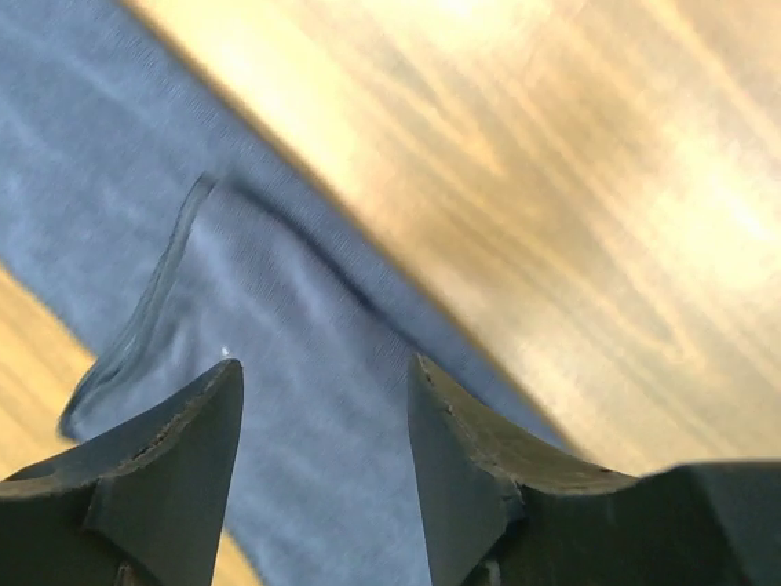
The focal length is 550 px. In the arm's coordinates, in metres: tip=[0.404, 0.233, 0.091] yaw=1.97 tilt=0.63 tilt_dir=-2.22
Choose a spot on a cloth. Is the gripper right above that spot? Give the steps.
Cloth: at (54, 123)
Where the gripper would land: (381, 304)
Error right in the picture: about -0.138 m
Error up in the picture: about 0.064 m
Picture right, in the arm's axes = (cos(yaw), sin(yaw)) = (cos(1.97), sin(1.97)) = (-0.389, 0.921)
Picture up, in the arm's axes = (-sin(yaw), cos(yaw)) = (-0.921, -0.389)
Move = error right * picture right + error up * picture up = -0.138 * (-0.389, 0.921) + 0.064 * (-0.921, -0.389) = (-0.005, -0.152) m
Goal = tip + move = (0.404, 0.233) + (-0.005, -0.152) = (0.399, 0.081) m
Distance to move = sqrt((-0.005)^2 + (-0.152)^2) = 0.152 m
Lined up (within 0.02 m)? 0.152 >= 0.02, so no
